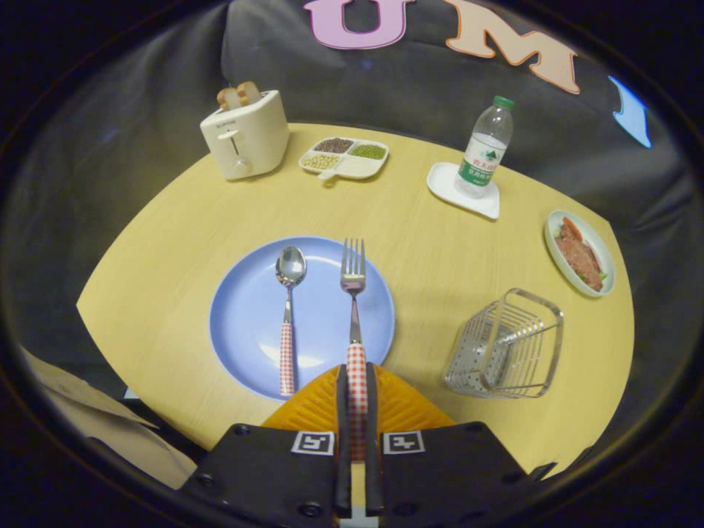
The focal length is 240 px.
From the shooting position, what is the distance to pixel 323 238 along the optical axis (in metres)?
0.30

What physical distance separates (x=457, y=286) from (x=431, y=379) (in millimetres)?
140

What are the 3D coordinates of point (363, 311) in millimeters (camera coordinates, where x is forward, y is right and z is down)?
(263, 12, 60)

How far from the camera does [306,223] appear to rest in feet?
1.17

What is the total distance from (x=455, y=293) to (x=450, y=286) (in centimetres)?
1.3

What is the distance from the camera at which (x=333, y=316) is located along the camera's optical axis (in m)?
0.26

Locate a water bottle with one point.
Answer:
[486, 147]

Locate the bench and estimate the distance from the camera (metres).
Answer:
(165,242), 0.354 metres

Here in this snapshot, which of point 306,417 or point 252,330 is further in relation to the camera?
point 252,330

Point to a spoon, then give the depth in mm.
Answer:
(288, 315), 258 mm

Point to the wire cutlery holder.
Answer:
(506, 345)

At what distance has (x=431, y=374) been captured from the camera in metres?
0.23

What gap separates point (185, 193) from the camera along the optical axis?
429 mm

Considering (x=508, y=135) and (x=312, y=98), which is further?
(x=312, y=98)

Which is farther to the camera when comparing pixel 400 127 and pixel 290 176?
pixel 400 127

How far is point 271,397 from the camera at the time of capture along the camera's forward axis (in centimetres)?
18.8

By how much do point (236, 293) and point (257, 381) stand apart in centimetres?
12.7

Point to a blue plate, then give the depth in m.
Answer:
[253, 308], 0.269 m

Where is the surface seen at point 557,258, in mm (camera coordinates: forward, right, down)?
(289, 338, -15)

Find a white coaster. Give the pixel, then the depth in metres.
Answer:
(447, 183), 0.410 metres

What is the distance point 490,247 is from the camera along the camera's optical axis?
326 millimetres

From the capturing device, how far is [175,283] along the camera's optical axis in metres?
0.31

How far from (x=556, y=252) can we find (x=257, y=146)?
0.56m
